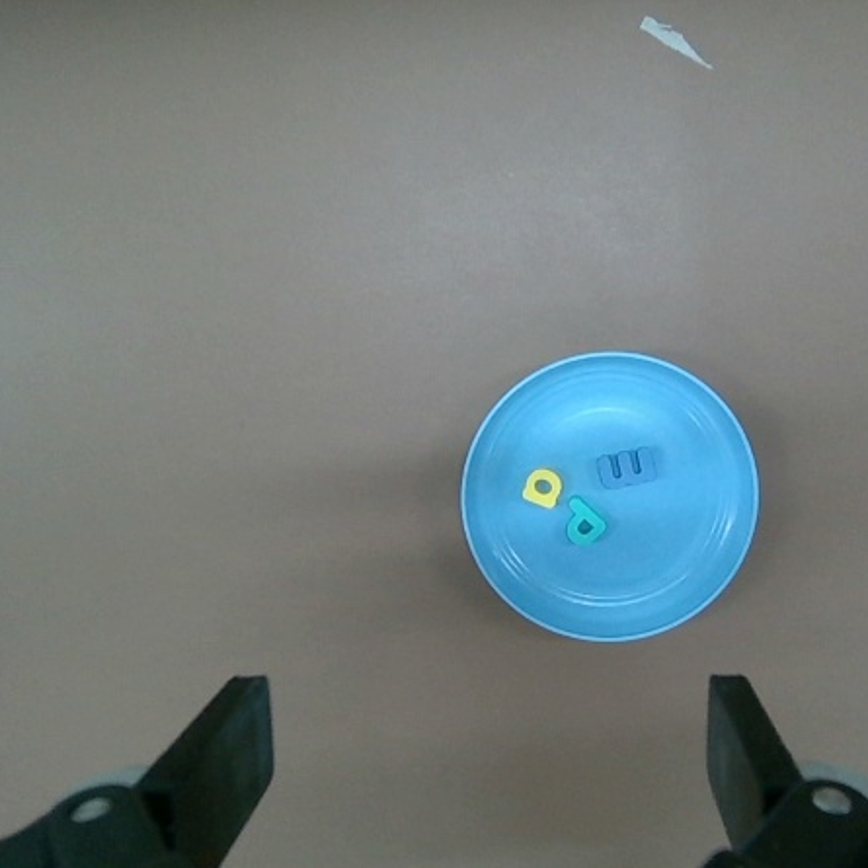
Q: State whether the blue plate near (707, 537) appears left or right of the gripper.
Options: left | right
A: right
Q: From the fingertips, how far forward (along the gripper axis) is the blue plate near (707, 537)?
Options: 13.7 in | 27.7 in | 56.0 in
A: 13.7 in
